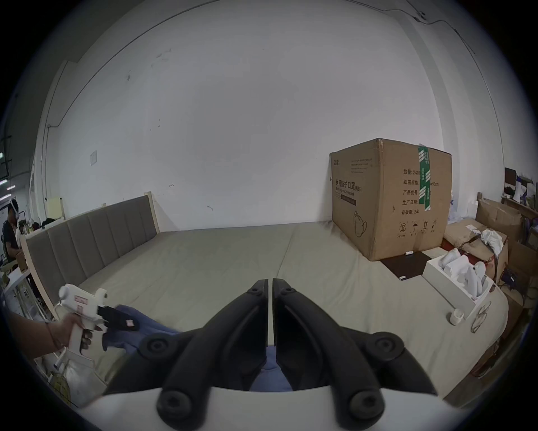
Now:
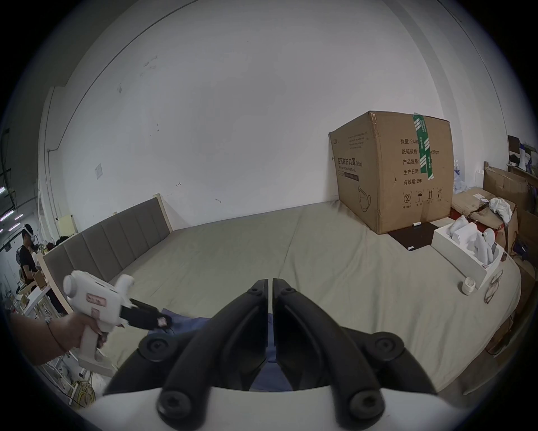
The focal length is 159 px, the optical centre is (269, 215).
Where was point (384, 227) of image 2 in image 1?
[377, 254]
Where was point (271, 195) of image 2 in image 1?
[265, 209]
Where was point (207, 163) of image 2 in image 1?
[204, 167]
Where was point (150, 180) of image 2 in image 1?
[143, 176]
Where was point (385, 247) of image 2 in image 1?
[378, 275]
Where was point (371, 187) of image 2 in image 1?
[368, 213]
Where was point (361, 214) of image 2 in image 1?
[354, 238]
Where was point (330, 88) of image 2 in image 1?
[337, 108]
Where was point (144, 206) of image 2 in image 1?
[134, 203]
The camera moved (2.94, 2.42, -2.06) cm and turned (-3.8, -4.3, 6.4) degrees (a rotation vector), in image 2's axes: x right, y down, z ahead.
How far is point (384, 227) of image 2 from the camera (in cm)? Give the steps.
Match in image 1: (377, 254)
Lens distortion: too large to triangulate
Depth ≈ 55.7 cm
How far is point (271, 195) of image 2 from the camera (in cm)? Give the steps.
Match in image 1: (265, 209)
Lens distortion: small
Corrected for the turn = (265, 209) rotated by (3.8, 4.3, -6.4) degrees = (276, 198)
Disparity in x = 276 - 271 = 5 px, too small to triangulate
Depth ≈ 117.8 cm
